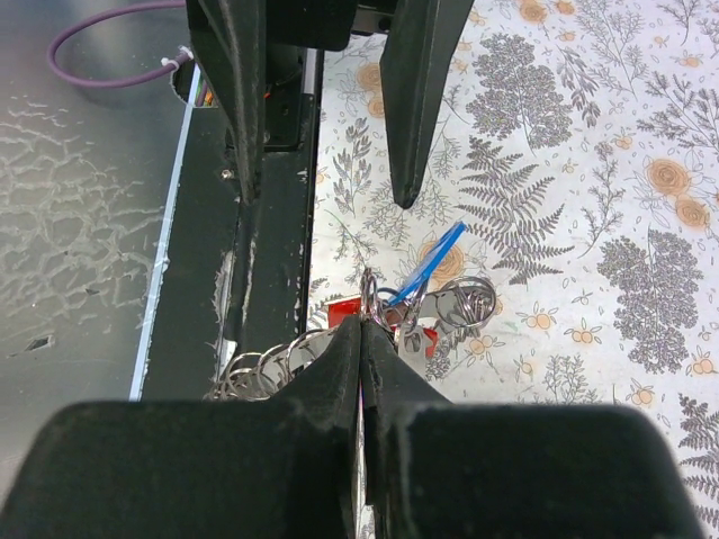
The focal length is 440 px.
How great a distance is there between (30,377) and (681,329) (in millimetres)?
531

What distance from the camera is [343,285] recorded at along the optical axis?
1.236 ft

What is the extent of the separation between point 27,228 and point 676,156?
61.4 cm

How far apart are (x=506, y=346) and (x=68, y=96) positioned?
19.47 inches

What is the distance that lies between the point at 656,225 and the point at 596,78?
0.17 meters

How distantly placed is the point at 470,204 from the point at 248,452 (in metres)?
0.40

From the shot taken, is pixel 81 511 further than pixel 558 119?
No

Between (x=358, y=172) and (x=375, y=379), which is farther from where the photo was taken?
(x=358, y=172)

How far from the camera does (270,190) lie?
0.41 meters

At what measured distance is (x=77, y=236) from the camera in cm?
39.4

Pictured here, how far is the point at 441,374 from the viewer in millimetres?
348

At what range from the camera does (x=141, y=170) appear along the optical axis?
1.375 ft

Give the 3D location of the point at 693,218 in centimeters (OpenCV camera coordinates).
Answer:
(30.6, -4.6, 39.6)

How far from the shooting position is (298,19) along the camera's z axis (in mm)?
166

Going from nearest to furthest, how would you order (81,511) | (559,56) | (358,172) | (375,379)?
(81,511) < (375,379) < (358,172) < (559,56)

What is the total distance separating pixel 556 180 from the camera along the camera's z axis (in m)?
0.41

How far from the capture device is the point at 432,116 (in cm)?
13.6

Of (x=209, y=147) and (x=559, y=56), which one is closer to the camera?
(x=209, y=147)

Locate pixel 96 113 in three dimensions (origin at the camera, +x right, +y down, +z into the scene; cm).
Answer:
(-26.6, -15.8, 44.5)

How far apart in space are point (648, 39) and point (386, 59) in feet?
1.54

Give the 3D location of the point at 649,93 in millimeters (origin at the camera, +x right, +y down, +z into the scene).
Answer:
(301, -182, 450)

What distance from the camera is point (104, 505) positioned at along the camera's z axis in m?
0.03

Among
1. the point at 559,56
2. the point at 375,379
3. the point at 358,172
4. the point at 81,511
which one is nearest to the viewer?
the point at 81,511
